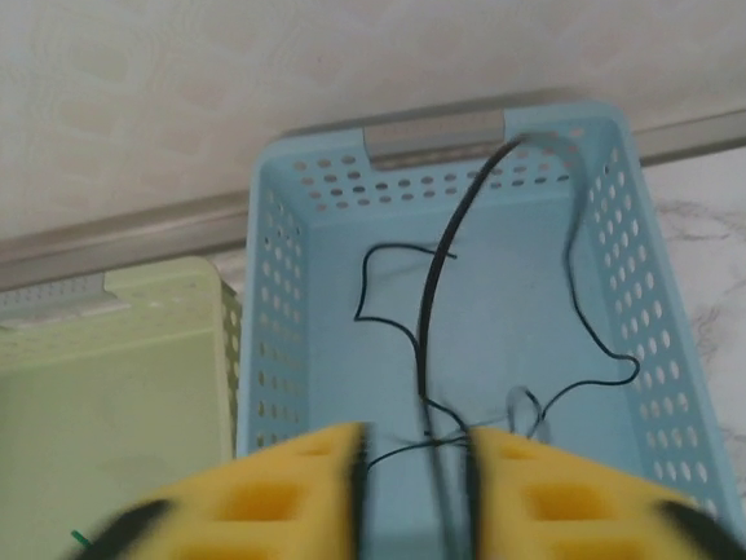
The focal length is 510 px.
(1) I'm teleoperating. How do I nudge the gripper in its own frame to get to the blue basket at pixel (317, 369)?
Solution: The hand-frame displacement from the fingertips to the blue basket at pixel (317, 369) is 6.3 cm to the left, 13.3 cm down and 18.8 cm forward.
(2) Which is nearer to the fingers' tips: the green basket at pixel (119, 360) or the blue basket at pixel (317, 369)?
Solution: Weighing the green basket at pixel (119, 360) against the blue basket at pixel (317, 369), the one closer to the hand is the blue basket.
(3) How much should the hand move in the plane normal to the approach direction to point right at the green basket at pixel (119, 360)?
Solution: In the gripper's frame, pointing the fingers straight at the green basket at pixel (119, 360) calls for a shift of 19.9 cm to the left and 13.9 cm down.
